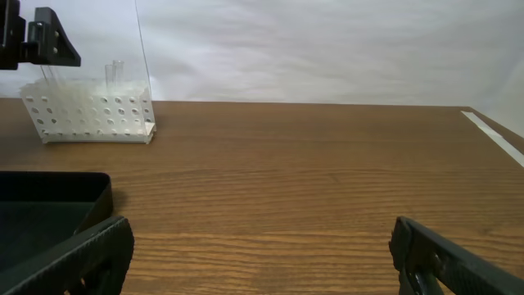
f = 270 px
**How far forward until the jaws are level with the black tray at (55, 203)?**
about 18.2 centimetres

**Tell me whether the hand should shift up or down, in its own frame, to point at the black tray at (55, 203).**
down

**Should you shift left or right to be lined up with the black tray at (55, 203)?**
left

